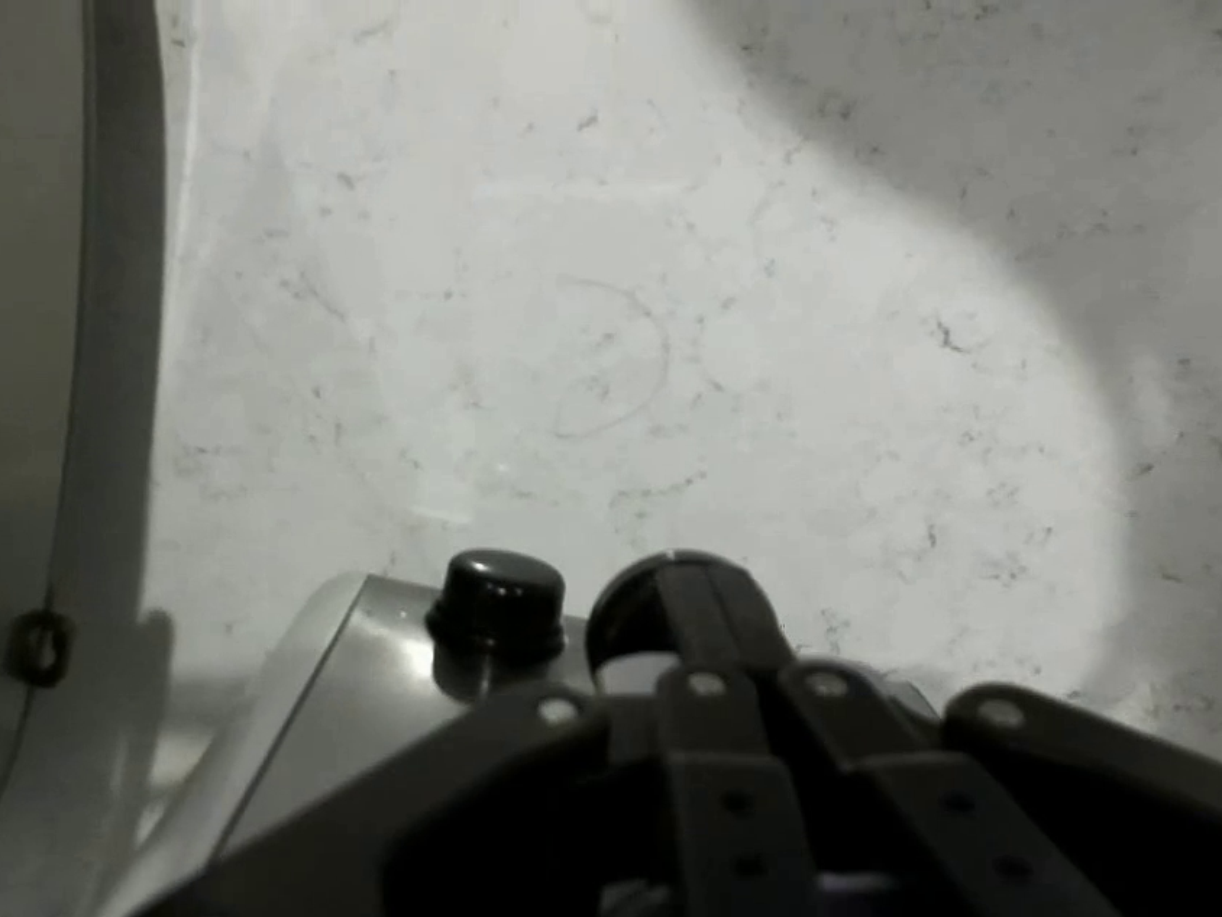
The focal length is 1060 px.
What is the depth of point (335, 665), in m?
0.195
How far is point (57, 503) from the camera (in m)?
0.223
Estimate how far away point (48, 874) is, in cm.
30.2
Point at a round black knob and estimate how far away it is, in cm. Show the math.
Position in the image: (495, 613)
Edges: (440, 595), (560, 615)
Size in the image = sqrt((560 - 440)**2 + (615 - 595)**2) = 122 px
True size ~ 2.5 cm
Distance from the camera = focal length * true size / size in the image = 1060 * 2.5 / 122 = 21.7 cm
